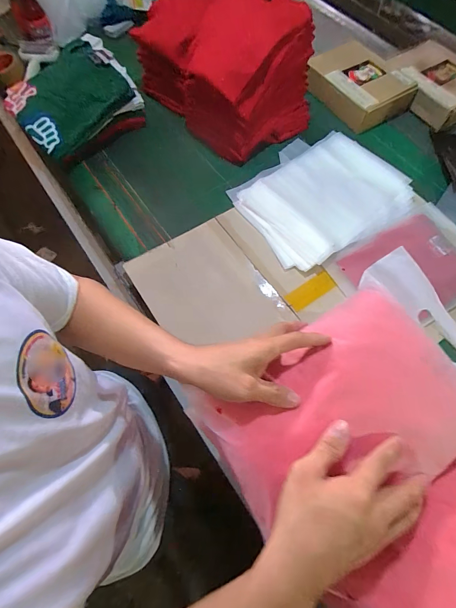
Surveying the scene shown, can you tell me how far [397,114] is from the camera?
987 mm

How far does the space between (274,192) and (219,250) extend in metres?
0.211

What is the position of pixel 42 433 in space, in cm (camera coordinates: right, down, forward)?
(-15.1, 10.5, 25.7)

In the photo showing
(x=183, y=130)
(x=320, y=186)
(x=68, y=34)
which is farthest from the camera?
(x=68, y=34)

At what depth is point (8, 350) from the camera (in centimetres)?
24.2

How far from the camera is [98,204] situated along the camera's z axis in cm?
80.3

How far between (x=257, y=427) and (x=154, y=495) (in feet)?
1.086

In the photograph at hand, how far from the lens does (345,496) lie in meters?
0.262

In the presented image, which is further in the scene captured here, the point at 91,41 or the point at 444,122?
the point at 444,122

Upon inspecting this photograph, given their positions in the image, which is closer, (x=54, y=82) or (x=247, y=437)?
(x=247, y=437)

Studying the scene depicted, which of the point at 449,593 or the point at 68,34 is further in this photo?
the point at 68,34

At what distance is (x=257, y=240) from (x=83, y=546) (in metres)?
0.630

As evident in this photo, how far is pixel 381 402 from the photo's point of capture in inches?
12.76

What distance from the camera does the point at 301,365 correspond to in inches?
13.49

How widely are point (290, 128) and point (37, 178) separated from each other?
0.702m

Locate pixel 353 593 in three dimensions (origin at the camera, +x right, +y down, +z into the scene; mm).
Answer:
(115, 265, 290)

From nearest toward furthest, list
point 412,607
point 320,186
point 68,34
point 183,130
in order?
point 412,607, point 320,186, point 183,130, point 68,34

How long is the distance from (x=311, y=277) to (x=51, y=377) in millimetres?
581

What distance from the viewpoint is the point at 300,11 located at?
69.6 cm

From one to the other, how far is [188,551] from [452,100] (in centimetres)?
141.1

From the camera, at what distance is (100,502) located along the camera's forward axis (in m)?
0.322

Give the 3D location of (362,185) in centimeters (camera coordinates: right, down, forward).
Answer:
(35.8, -31.5, 81.3)

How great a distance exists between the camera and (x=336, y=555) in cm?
24.9
